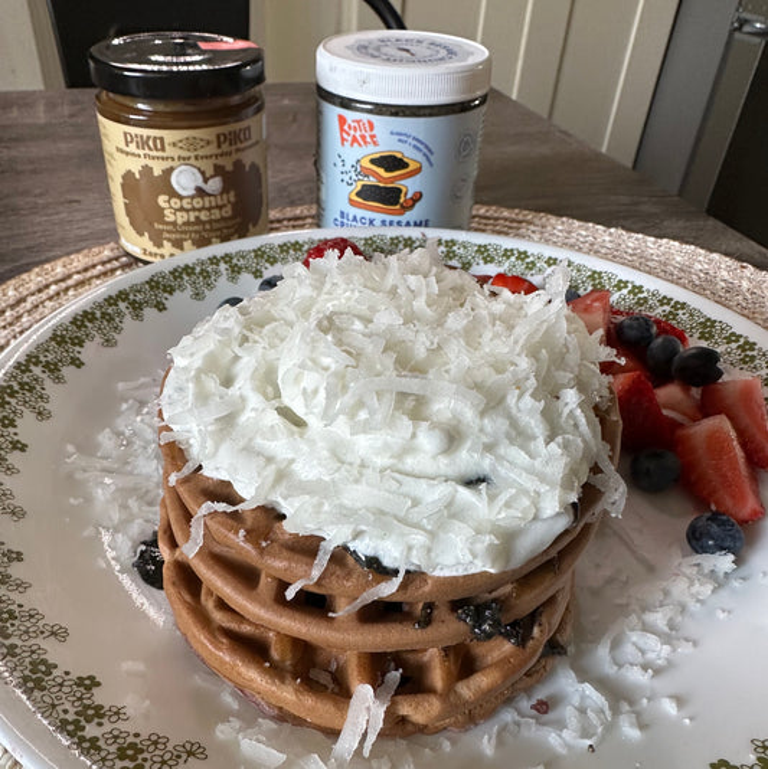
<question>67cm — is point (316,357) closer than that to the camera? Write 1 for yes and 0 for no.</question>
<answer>1</answer>
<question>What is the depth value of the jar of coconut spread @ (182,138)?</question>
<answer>About 45.2cm.</answer>
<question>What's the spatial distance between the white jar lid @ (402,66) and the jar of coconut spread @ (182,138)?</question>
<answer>About 9.1cm.</answer>
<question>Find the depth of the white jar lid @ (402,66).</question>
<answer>About 46.0cm.</answer>
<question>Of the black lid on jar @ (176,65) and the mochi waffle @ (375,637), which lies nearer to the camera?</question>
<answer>The mochi waffle.</answer>
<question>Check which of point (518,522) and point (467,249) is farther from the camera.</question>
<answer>Point (467,249).</answer>
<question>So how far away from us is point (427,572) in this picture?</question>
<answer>About 32.0cm.</answer>
